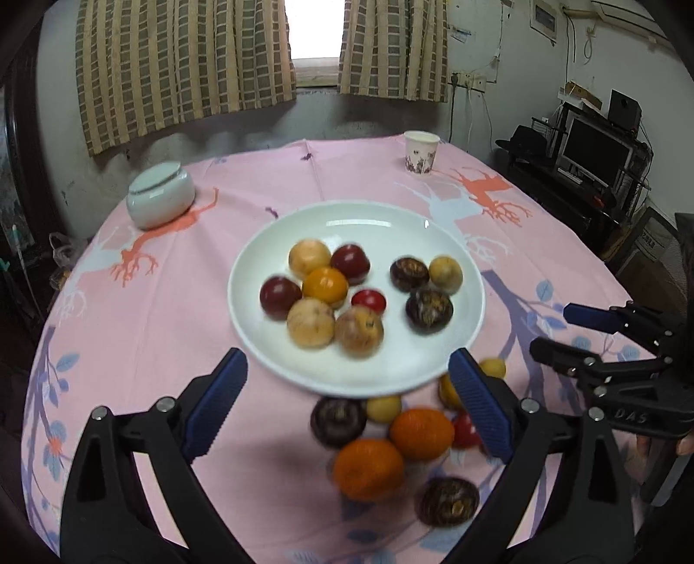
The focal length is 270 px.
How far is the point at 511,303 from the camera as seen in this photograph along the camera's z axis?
0.27 metres

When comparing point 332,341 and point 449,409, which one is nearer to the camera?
point 449,409

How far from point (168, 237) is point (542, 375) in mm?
526

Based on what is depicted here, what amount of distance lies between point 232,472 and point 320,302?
0.530ft

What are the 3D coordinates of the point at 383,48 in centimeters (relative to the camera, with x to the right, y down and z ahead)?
(13.0, -80.8, 68.8)

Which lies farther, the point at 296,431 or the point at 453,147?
the point at 453,147

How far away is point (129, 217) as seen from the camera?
0.40 metres

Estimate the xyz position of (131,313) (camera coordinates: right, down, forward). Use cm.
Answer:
(-25.9, 4.6, 24.1)

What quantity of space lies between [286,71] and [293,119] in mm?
217

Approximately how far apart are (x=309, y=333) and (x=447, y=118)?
1.27m

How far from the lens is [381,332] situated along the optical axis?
21.3cm

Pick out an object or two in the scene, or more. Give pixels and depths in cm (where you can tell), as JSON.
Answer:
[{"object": "small window", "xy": [314, 31]}, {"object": "monitor", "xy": [597, 149]}, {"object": "round table", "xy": [182, 347], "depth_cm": 22.2}]

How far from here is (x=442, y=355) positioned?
211mm

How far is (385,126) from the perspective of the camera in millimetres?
1049

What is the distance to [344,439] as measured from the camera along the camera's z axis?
0.529 feet

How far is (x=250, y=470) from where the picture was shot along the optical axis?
0.493ft

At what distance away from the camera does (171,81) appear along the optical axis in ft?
2.06
